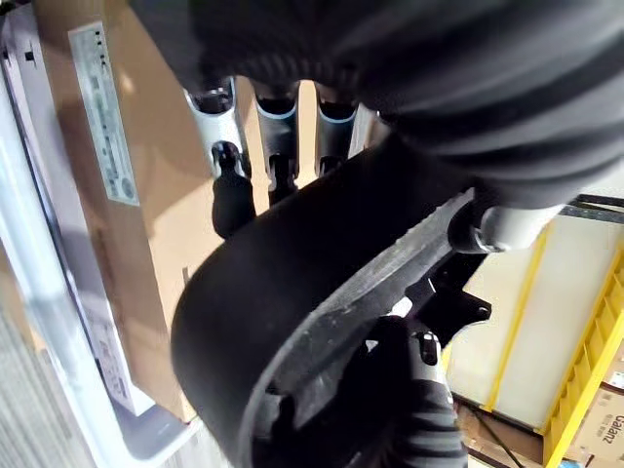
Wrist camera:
From where the camera stands, is the surface at <257, 85> or the surface at <268, 31> closer?
The surface at <268, 31>
How far into the scene is the surface at <240, 400>, counting from the camera? I need it in m.
0.079 meters
If I'm looking through this camera, how far away is the surface at <165, 16>? I need it in m.
0.066 meters
Along the viewing direction, how far away is the surface at <499, 190>? I need it in m.
0.073 meters
Tell me the distance between the camera and the surface at <482, 201>. I need it in m.
0.084 meters
Any idea how far the surface at <482, 201> is from the surface at <514, 164>? I need it in m.
0.024 meters
Estimate the true distance between the surface at <257, 85> and the surface at <499, 190>. I need it in m.
0.083 meters
